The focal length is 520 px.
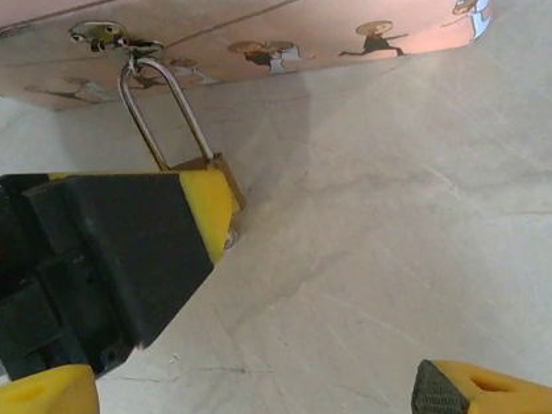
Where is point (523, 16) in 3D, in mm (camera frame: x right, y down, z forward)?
(89, -69, 189)

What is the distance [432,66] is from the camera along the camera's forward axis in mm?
201

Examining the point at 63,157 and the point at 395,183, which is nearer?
the point at 395,183

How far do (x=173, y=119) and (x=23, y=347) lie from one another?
0.141 m

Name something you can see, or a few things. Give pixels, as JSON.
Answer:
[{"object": "padlock", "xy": [221, 166]}]

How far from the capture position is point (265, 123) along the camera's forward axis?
229 mm

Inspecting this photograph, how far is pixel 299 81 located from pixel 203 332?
119mm

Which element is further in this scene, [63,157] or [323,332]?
[63,157]

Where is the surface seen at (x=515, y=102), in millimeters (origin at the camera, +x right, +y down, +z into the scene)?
(86, -38, 188)

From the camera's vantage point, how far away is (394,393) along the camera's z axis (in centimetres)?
19.7

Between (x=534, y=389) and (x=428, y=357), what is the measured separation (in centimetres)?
11.9

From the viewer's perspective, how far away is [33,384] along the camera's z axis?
8.0cm

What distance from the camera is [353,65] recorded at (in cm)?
21.4

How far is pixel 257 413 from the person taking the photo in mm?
219

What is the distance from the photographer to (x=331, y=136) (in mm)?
216

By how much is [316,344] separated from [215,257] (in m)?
0.062

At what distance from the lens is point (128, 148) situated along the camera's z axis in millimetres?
260

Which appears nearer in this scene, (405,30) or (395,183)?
(405,30)
